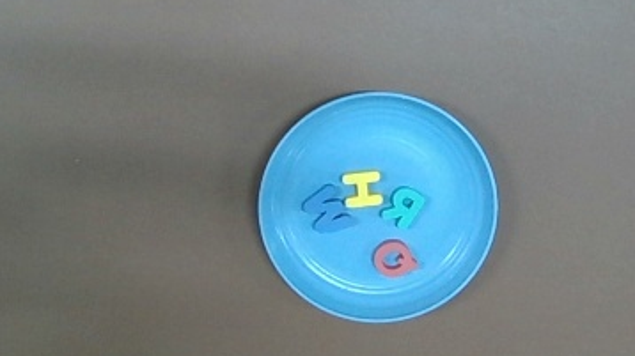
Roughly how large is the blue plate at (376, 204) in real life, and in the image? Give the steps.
Actual size ≈ 19.6 cm
Edges: (259, 207), (497, 207)
Size in the image = 497 − 259 = 238 px
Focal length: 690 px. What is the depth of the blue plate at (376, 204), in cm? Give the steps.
Depth = focal length × actual size ÷ size in the image = 690 × 19.6 ÷ 238 = 56.8 cm
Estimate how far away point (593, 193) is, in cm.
59.0
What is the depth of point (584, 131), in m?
0.581
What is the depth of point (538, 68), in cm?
57.1
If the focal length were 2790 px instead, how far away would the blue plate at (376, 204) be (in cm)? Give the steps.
Depth = focal length × actual size ÷ size in the image = 2790 × 19.6 ÷ 238 = 229.8 cm
